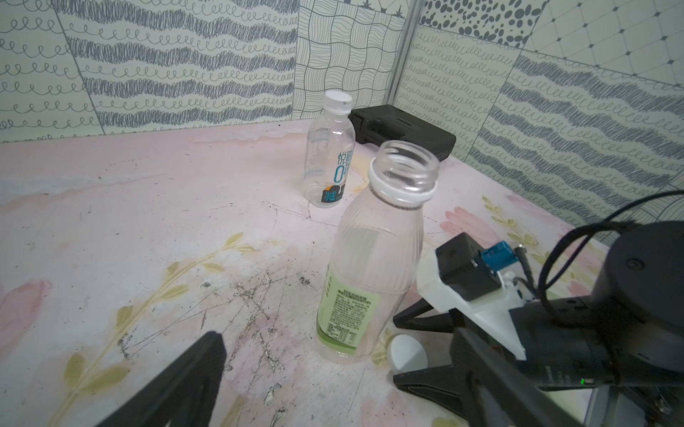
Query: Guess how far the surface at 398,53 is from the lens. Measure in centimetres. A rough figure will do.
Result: ~81 cm.
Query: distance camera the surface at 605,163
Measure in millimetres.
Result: ~514 mm.
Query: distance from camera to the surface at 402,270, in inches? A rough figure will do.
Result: ~6 in.
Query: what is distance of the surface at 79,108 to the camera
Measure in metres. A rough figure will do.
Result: ~0.44 m.
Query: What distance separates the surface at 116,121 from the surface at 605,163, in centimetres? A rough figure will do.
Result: ~102 cm.
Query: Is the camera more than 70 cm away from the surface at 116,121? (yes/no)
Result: No.
